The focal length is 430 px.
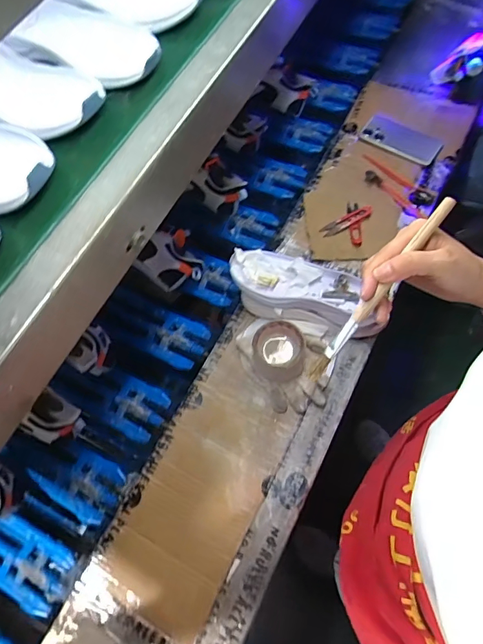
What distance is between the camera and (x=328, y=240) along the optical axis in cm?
78.4

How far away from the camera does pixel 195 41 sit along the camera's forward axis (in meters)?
0.49

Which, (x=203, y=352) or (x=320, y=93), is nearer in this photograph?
(x=203, y=352)

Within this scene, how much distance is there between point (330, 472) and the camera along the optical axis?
1.27 m

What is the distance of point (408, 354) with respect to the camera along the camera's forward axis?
4.113 feet

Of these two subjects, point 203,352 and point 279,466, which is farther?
point 203,352

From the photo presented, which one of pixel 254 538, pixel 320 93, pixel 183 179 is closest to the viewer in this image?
pixel 183 179

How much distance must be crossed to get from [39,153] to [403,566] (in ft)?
1.72

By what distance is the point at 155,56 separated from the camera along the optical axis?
45.4 cm

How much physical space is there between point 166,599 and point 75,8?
752 millimetres

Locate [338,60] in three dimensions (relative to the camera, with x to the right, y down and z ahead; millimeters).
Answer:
(232, -624, 1022)

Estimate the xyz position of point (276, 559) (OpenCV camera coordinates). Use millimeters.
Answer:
(48, 329, 594)

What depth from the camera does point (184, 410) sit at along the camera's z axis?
0.68 meters

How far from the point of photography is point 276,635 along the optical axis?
108.1 cm

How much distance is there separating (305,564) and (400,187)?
0.99 meters

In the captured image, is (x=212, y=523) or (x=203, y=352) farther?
(x=203, y=352)

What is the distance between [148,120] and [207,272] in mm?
401

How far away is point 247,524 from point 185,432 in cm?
16.3

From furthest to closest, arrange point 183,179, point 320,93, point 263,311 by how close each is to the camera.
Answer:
point 320,93 > point 263,311 > point 183,179

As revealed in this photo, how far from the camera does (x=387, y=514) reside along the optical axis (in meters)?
0.44

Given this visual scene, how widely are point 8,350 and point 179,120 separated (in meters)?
0.28

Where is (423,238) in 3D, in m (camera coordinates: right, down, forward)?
(0.156, -0.072, 0.367)

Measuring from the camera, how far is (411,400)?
127.0cm
